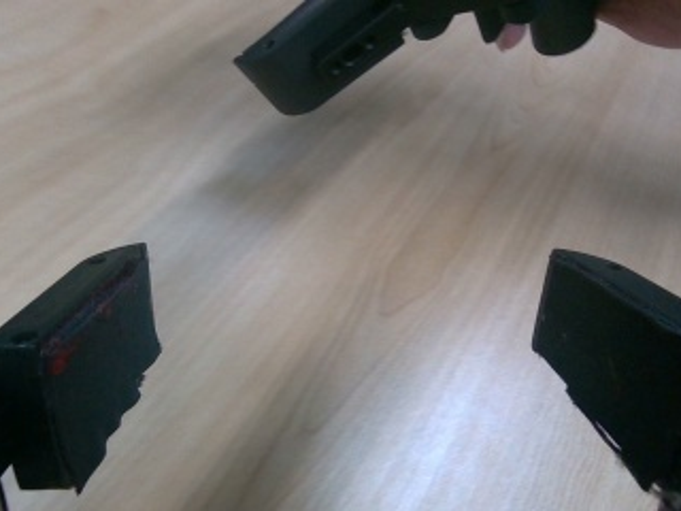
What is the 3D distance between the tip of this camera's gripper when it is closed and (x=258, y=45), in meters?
0.066

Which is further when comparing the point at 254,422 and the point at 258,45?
the point at 254,422

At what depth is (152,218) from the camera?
19.4 cm

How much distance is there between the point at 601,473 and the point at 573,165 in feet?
0.547

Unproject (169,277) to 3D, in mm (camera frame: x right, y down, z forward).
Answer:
(-70, 9, 182)

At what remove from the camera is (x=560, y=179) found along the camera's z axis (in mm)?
268

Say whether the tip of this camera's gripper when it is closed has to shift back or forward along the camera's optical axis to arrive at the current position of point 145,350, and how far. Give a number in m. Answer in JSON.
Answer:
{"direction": "back", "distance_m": 0.036}

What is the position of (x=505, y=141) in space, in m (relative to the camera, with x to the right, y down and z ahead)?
(0.094, -0.065, 0.273)

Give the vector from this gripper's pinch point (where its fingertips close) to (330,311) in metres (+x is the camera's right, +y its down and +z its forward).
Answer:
(-0.004, 0.016, 0.079)

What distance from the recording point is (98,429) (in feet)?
0.201

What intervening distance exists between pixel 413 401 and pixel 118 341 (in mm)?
137

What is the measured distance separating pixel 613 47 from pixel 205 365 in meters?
0.362

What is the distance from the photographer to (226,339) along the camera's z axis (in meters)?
0.176

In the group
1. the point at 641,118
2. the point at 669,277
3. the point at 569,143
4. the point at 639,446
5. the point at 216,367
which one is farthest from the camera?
the point at 641,118

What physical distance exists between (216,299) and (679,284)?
0.759ft

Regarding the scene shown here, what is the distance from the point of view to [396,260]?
0.214 meters

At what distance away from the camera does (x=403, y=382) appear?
185 mm

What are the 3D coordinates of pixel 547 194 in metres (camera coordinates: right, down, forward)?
(0.111, -0.033, 0.259)

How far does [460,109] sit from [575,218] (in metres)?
0.088

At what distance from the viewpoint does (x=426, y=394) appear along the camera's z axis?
0.606 feet

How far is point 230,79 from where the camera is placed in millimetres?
248

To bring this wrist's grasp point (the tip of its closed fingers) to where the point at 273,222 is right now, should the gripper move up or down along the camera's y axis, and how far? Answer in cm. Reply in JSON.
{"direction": "up", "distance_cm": 2.2}

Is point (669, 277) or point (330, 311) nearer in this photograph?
point (330, 311)

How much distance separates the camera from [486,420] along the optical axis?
0.185m

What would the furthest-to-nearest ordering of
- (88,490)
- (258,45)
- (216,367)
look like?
(216,367), (88,490), (258,45)

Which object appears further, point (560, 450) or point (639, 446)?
point (560, 450)

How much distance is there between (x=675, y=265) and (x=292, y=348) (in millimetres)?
209
